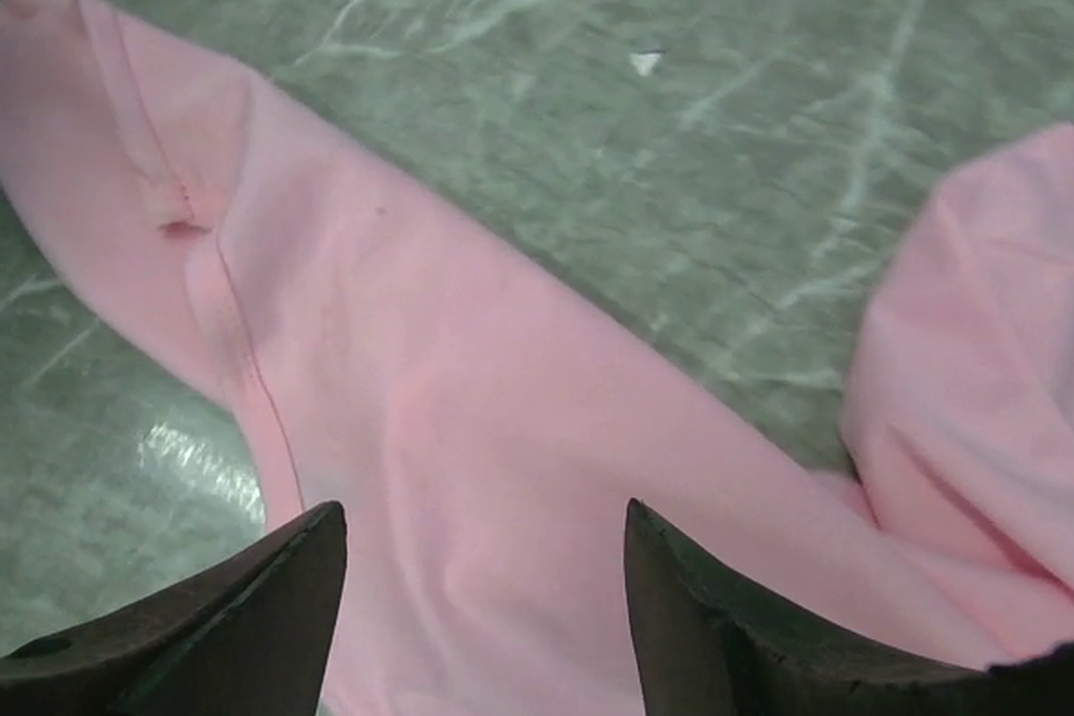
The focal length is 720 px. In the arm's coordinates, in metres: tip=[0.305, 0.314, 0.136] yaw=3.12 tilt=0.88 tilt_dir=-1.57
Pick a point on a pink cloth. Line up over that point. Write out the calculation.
Pink cloth: at (406, 371)
Where the gripper would land: (504, 487)
Gap right in the picture ≈ -0.033 m
Gap up in the picture ≈ 0.040 m
Picture right, in the arm's axes = (cos(yaw), sin(yaw)) = (cos(3.12), sin(3.12)) = (-1.000, 0.022)
Picture up, in the arm's axes = (-sin(yaw), cos(yaw)) = (-0.022, -1.000)
Move = gap right × picture right + gap up × picture up = -0.033 × (-1.000, 0.022) + 0.040 × (-0.022, -1.000) = (0.032, -0.041) m
Goal = tip + move = (0.305, 0.314) + (0.032, -0.041) = (0.337, 0.273) m
Length of the move = √(0.032² + (-0.041)²) = 0.052 m
Lined up already (within 0.02 m)? 0.052 ≥ 0.02, so no
